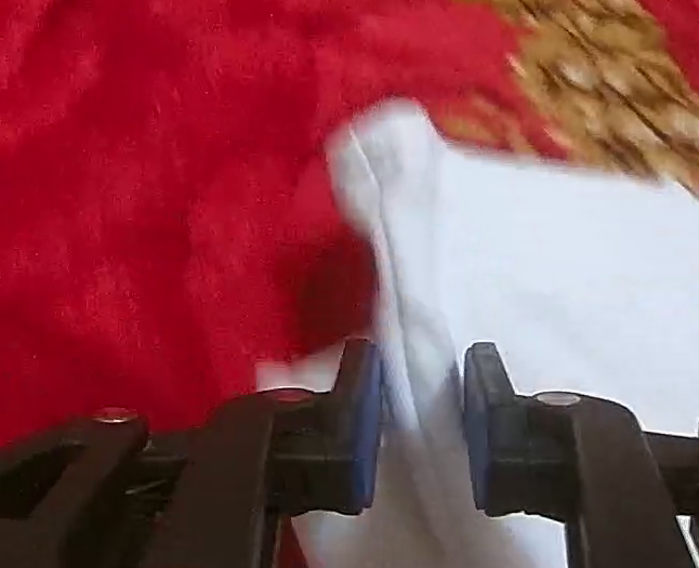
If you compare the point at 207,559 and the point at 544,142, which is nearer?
the point at 207,559

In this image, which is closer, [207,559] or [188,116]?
[207,559]

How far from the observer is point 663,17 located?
0.331 meters

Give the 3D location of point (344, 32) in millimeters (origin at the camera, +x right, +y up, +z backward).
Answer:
(-2, 87, -272)

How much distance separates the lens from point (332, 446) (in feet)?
0.333

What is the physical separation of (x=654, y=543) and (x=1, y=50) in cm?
23.4

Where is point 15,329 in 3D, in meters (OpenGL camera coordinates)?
(-0.086, -0.014, -0.196)

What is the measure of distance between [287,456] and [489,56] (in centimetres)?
22.4

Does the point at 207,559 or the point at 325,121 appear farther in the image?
the point at 325,121

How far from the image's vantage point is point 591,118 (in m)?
0.287

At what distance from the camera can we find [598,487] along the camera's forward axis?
8.1 cm

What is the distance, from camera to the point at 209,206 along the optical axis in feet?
0.745

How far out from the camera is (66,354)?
0.197m

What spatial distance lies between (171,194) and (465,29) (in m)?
0.135

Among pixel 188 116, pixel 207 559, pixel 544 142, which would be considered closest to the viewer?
pixel 207 559

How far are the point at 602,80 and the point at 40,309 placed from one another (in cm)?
22.3

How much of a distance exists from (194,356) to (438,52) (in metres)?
0.146

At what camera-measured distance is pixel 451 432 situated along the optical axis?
6.15 inches

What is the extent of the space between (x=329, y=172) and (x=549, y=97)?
97 mm

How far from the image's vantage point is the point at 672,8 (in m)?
0.336

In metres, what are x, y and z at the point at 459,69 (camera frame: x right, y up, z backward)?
(0.039, 0.076, -0.280)

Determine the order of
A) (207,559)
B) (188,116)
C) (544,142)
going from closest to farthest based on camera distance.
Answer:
1. (207,559)
2. (188,116)
3. (544,142)

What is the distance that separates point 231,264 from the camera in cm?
22.1
